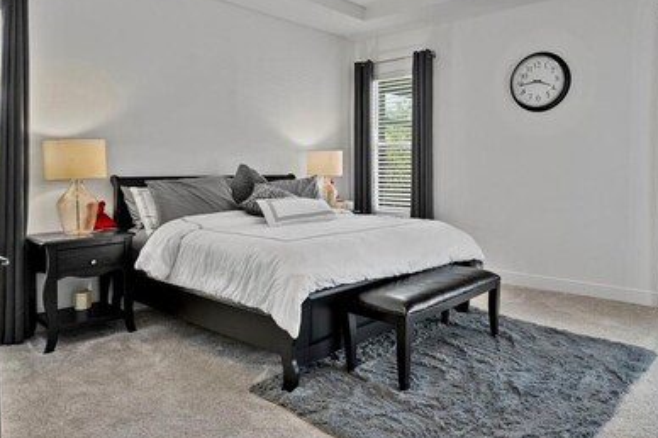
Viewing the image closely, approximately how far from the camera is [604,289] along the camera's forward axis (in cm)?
439

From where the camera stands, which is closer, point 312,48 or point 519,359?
point 519,359

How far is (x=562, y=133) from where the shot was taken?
4516 mm

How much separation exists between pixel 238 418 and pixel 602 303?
3172 millimetres

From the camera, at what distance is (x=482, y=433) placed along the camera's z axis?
2239mm

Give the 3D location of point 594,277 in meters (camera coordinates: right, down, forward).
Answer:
(2.23, 0.48, 4.45)

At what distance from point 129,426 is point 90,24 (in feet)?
9.60

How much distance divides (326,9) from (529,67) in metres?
1.96

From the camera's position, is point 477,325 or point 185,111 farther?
point 185,111

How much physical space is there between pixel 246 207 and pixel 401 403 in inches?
86.9

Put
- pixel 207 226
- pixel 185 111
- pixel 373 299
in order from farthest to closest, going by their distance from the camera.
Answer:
pixel 185 111
pixel 207 226
pixel 373 299

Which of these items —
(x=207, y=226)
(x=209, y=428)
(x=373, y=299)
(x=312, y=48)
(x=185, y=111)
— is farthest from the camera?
(x=312, y=48)

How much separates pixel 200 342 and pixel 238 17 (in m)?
3.02

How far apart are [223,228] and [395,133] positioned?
2883 mm

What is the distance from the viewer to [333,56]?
5.85m

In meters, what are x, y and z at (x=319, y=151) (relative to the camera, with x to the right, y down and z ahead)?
(-0.09, -0.71, 5.47)

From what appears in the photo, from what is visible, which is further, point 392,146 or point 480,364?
point 392,146

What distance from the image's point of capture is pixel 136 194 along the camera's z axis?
397cm

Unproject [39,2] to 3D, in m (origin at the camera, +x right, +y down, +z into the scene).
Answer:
(-2.00, -1.50, 3.56)

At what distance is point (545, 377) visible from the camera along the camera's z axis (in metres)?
2.77

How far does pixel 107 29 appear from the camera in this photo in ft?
13.0

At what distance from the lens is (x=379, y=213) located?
19.4 feet

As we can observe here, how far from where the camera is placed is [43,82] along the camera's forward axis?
3630 mm
